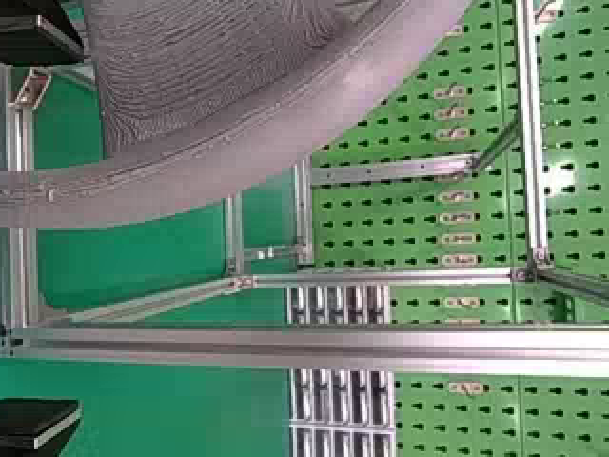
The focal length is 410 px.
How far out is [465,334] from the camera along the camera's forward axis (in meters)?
0.191

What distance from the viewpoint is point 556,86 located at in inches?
37.33

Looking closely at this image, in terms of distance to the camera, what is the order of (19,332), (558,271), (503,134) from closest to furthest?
(19,332) < (558,271) < (503,134)

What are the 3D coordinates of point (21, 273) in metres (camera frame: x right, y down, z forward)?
(-0.188, 0.030, 0.265)

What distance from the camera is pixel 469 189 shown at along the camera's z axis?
3.234ft

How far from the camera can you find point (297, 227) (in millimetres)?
1043

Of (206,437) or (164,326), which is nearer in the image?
(164,326)

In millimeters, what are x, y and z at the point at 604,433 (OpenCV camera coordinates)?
(660, 451, 913)

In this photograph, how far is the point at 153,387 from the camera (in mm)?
430

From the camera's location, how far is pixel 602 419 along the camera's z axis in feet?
2.998

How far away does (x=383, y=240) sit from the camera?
1.028 metres

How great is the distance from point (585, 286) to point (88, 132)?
0.460 meters

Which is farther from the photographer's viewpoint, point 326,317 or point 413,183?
point 413,183

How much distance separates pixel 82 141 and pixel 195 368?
31.1cm

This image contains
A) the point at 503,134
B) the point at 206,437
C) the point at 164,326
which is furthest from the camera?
the point at 503,134

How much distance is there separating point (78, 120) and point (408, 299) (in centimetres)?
84.6

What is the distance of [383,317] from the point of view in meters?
0.878

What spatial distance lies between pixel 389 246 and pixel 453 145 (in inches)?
11.29

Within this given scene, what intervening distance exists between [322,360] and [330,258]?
855 millimetres

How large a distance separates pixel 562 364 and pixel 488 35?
39.83 inches

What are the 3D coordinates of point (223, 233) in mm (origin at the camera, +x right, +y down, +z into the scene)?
(-124, 7, 625)

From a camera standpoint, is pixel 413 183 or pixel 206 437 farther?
pixel 413 183

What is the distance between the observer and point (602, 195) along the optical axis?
0.922m
